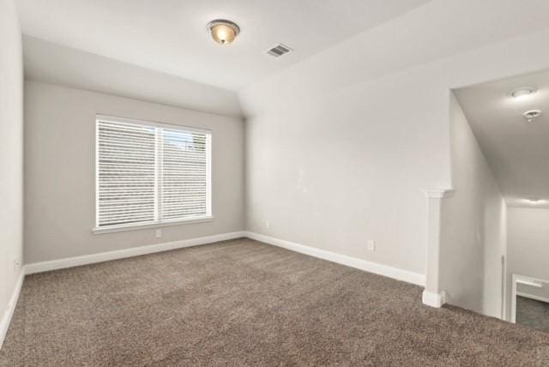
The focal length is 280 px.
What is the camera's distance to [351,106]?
3832mm

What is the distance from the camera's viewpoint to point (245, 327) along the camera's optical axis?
228cm

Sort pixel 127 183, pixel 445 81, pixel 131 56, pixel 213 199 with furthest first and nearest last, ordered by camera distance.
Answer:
pixel 213 199 > pixel 127 183 > pixel 131 56 > pixel 445 81

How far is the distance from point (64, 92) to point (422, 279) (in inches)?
202

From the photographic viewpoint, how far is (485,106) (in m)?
3.11

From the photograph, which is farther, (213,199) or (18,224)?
(213,199)

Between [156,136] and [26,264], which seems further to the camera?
[156,136]

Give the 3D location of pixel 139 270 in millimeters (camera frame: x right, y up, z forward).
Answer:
(-1790, -1153, 3666)

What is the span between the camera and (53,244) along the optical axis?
3678 millimetres

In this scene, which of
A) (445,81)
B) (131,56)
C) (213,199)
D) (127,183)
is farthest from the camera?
(213,199)

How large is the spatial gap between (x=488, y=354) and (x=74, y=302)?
139 inches

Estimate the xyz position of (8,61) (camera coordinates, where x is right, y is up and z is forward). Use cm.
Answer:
(-214, 98, 222)

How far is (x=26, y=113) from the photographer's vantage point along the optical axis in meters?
3.47

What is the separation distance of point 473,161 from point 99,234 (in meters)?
5.27

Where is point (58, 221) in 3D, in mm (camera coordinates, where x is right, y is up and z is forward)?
(-2890, -511, 3707)

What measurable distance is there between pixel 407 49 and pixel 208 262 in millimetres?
3676

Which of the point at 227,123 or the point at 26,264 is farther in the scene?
the point at 227,123

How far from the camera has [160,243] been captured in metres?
4.63

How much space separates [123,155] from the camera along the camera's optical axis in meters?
4.27

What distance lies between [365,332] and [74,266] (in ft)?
12.5

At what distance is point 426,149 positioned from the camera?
3139 millimetres

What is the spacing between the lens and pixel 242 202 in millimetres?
5738

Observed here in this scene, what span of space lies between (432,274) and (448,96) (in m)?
1.86
